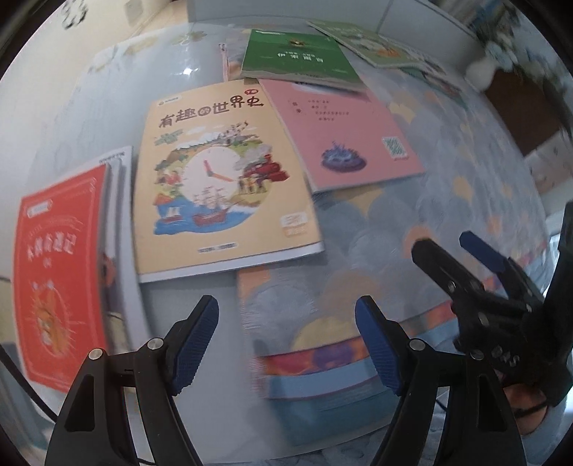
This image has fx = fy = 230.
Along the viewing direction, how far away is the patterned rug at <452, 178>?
246 mm
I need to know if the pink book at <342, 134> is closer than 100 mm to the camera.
no
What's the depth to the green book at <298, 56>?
263 mm
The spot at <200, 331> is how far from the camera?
88 mm
